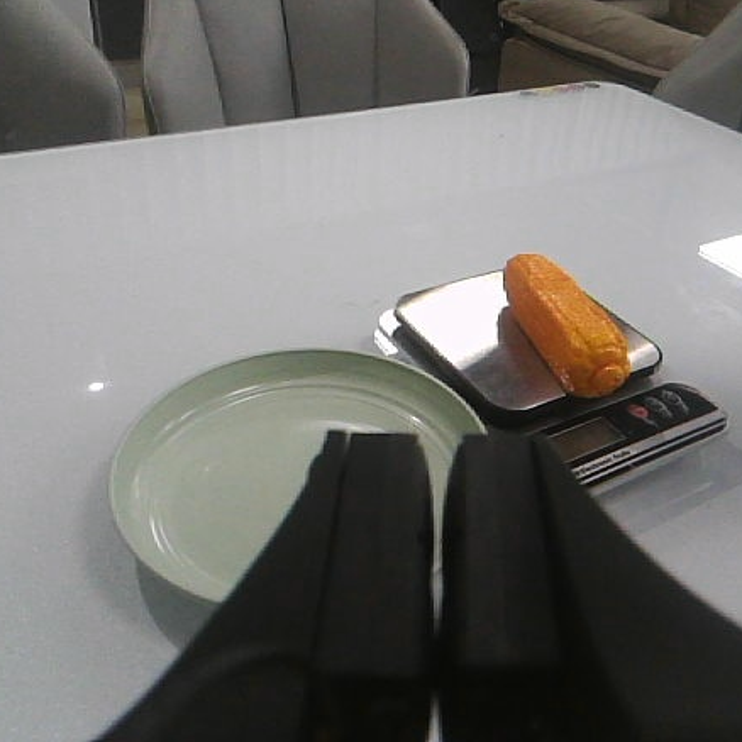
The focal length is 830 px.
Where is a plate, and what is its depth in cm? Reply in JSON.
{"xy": [168, 524], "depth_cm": 41.5}
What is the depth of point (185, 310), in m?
0.609
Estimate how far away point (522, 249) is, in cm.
73.2
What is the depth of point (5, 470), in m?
0.458
